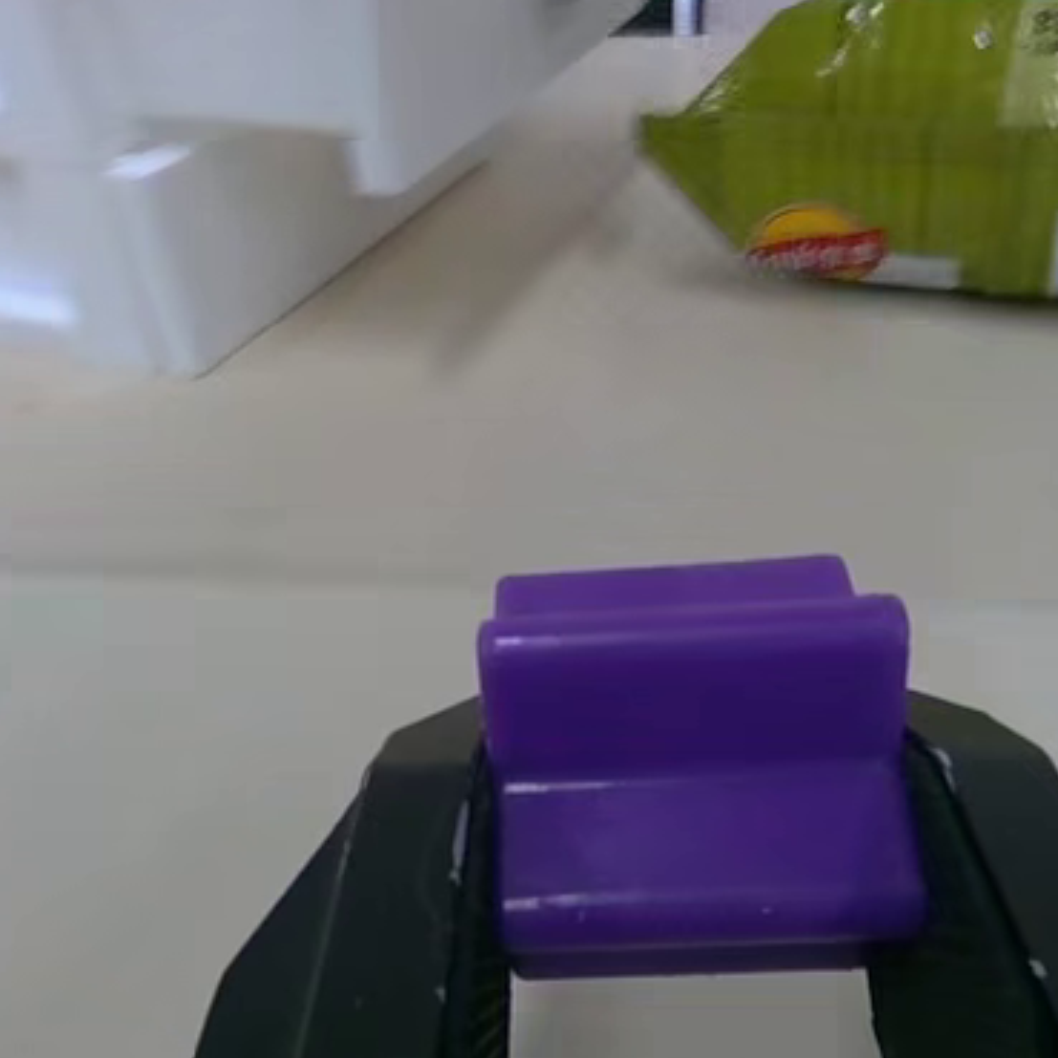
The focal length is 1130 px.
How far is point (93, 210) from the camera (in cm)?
27.4
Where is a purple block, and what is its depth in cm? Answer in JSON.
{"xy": [692, 723], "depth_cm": 7.8}
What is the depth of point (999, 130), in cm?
26.9
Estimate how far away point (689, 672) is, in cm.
7.7
